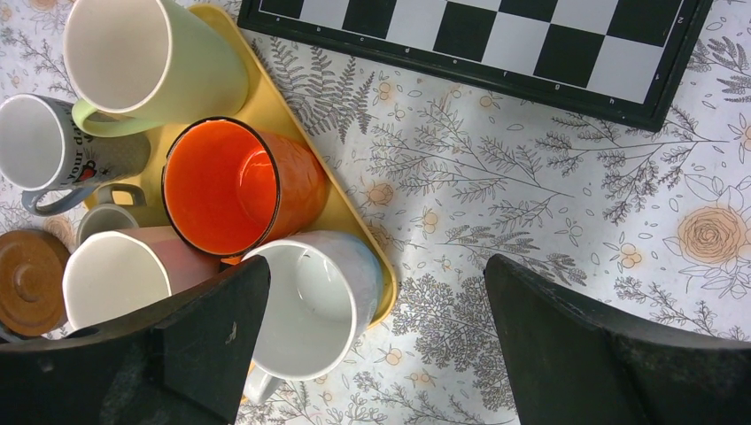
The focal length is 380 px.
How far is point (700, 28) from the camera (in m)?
0.238
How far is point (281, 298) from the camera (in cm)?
29.3
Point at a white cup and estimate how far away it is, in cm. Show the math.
Position in the image: (131, 266)
Endpoints: (63, 289), (190, 247)
Size in pixels = √((190 − 63)² + (289 − 247)²) = 134 px
Real size ≈ 8.2 cm
Depth = focal length × real size / size in pixels = 380 × 8.2 / 134 = 23.3 cm
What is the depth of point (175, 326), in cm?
8.1
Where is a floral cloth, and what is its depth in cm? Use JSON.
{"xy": [481, 173], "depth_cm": 29.0}
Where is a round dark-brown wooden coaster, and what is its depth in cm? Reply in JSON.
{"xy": [34, 254], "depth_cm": 38.1}
